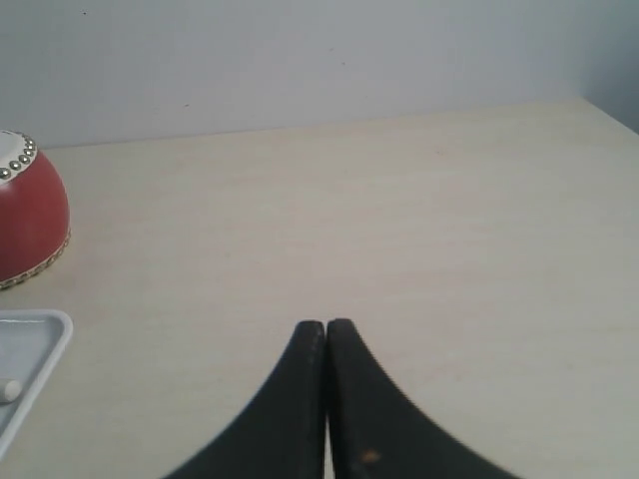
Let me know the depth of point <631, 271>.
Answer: 16.0 inches
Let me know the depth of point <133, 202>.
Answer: 21.4 inches
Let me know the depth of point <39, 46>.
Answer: 24.1 inches
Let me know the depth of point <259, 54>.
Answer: 25.1 inches
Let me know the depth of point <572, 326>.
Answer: 14.2 inches
